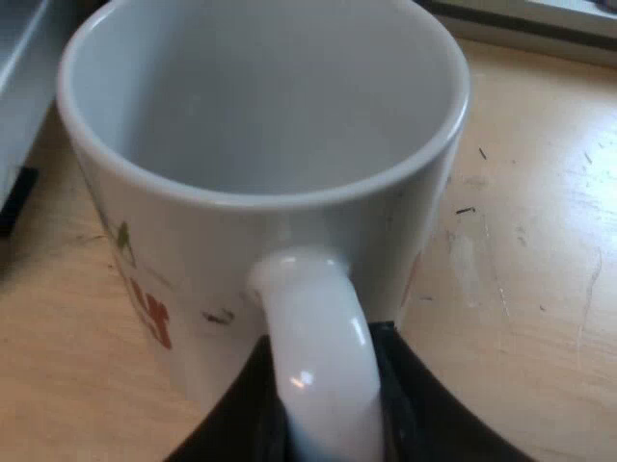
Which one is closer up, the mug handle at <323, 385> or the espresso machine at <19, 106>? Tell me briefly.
The nearer one is the mug handle.

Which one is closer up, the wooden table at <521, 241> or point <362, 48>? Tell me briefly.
The nearer one is point <362, 48>.

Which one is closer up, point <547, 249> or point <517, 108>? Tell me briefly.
The nearer one is point <547, 249>.

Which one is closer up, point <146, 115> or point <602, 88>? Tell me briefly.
The nearer one is point <146, 115>.

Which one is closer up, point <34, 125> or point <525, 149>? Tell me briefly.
The nearer one is point <34, 125>.

